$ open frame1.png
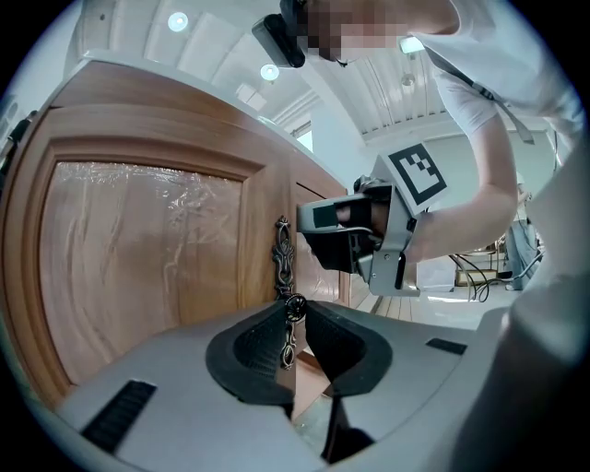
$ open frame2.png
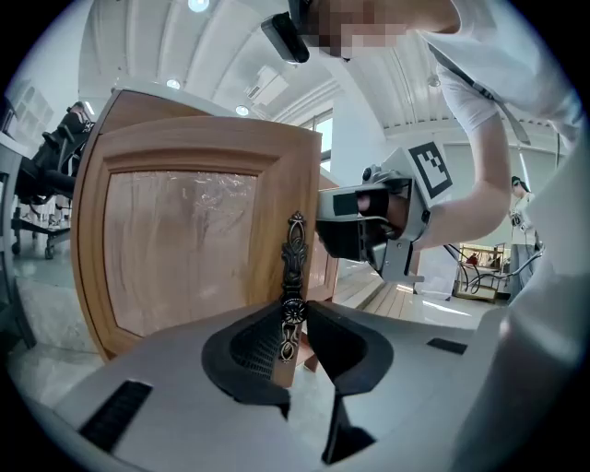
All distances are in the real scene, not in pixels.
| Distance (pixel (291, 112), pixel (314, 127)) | 1.2 m |
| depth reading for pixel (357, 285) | 1.2 m |
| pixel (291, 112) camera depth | 4.4 m |
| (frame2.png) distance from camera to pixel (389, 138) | 2.3 m |
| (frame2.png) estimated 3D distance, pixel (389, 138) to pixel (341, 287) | 3.2 m |
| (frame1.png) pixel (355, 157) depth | 2.8 m |
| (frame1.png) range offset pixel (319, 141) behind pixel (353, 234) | 3.3 m |
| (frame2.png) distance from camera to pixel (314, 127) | 4.3 m |
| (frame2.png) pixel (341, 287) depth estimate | 1.1 m |
